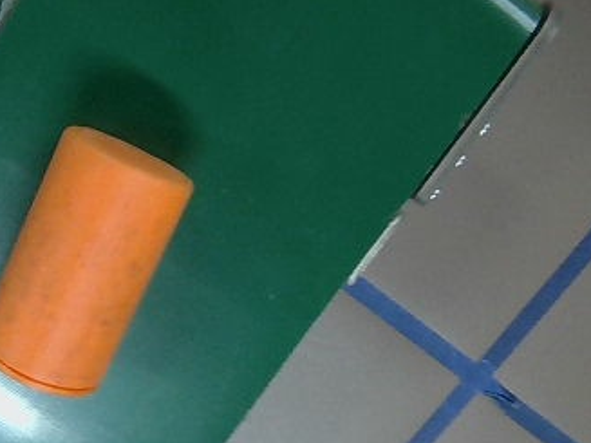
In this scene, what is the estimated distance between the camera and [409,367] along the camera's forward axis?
0.40 m

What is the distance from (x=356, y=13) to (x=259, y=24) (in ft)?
0.11

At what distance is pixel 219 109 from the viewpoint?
29.5 cm

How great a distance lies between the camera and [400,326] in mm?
394

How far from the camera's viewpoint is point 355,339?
392 millimetres

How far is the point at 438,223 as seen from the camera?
1.272 feet

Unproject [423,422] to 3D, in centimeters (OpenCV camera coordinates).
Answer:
(6.1, 9.6, 40.5)

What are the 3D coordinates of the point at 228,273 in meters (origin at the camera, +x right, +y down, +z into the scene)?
(-0.024, 0.019, 0.305)

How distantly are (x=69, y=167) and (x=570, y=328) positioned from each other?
254mm

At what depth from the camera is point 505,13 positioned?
0.985ft

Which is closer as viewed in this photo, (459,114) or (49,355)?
(49,355)

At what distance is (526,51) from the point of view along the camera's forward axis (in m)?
0.30

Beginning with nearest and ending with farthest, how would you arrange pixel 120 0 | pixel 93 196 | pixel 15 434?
1. pixel 93 196
2. pixel 120 0
3. pixel 15 434

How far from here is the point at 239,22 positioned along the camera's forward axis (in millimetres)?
290

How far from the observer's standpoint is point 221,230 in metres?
0.30

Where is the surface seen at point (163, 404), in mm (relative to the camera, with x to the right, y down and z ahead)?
(-49, 69, 309)

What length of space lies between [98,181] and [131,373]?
0.271ft

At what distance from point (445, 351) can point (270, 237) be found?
0.444 ft

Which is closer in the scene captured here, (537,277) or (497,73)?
(497,73)

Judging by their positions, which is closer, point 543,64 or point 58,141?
point 58,141

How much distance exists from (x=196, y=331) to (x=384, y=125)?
0.327 ft

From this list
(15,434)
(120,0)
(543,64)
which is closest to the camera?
(120,0)

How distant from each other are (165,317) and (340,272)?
66mm
